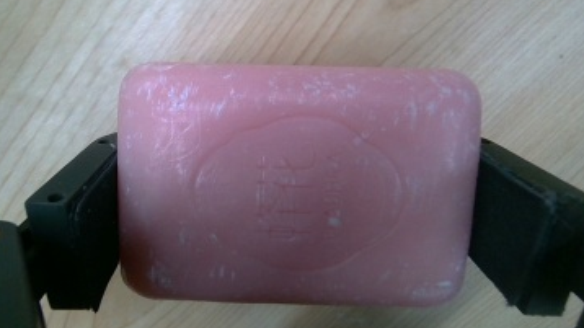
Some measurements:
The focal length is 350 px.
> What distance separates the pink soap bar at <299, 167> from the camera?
That's 6.8 cm.
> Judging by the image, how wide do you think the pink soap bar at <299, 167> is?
4.7 cm or so.
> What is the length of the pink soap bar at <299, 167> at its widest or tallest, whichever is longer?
Roughly 7.1 cm.
